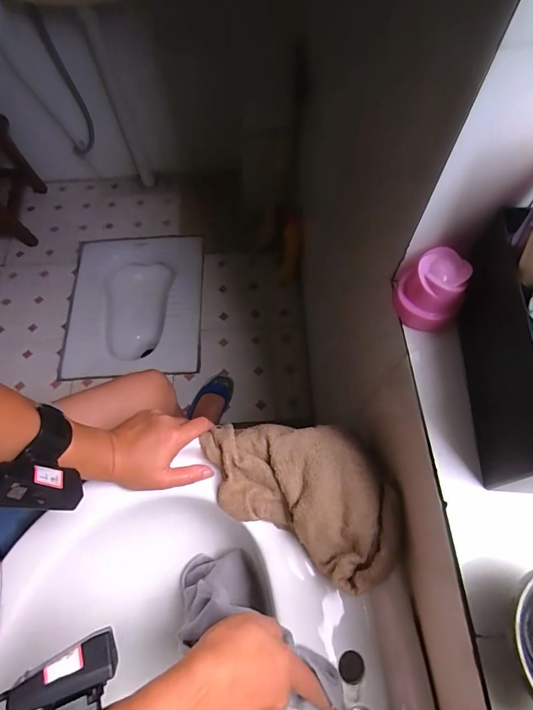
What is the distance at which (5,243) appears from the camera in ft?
4.28

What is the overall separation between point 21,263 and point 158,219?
485 mm

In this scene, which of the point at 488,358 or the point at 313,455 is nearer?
the point at 488,358

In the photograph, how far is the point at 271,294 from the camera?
4.193 feet

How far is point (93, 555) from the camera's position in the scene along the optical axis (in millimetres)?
444

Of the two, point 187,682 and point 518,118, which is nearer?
point 518,118

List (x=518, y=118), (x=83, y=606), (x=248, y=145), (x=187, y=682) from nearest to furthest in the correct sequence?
(x=518, y=118)
(x=187, y=682)
(x=83, y=606)
(x=248, y=145)

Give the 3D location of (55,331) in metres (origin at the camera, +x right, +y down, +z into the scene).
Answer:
(-0.659, -0.073, 1.213)

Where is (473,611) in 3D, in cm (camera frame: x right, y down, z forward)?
(14.1, 17.5, 26.4)

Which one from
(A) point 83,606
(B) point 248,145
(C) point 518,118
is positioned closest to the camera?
(C) point 518,118

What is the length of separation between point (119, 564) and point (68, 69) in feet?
3.91

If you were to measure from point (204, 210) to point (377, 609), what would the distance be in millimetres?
1440

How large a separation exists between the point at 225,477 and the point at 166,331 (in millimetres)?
859

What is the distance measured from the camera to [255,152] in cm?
119.0

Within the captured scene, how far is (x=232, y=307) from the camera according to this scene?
1.25 m

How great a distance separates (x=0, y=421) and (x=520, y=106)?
42.5 centimetres

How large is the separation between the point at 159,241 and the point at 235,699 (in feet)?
4.28

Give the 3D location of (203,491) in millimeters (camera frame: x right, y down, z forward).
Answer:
(-72, 156, 444)

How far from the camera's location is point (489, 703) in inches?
9.65

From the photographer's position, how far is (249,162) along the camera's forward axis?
1241 mm

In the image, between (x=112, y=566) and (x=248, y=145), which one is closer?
(x=112, y=566)

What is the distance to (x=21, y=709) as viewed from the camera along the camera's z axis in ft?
0.88

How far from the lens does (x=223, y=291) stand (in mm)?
1260
